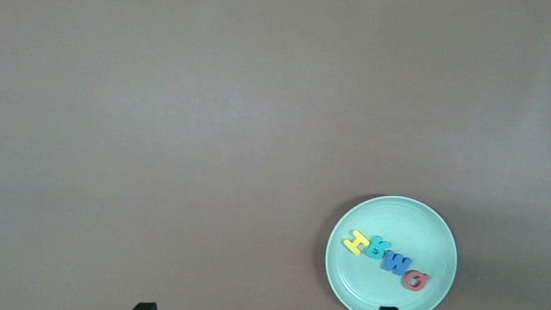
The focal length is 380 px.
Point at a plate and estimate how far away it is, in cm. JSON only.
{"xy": [403, 264], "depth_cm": 58.2}
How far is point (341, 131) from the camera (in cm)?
58.8
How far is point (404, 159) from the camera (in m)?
0.585
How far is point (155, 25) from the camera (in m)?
0.593
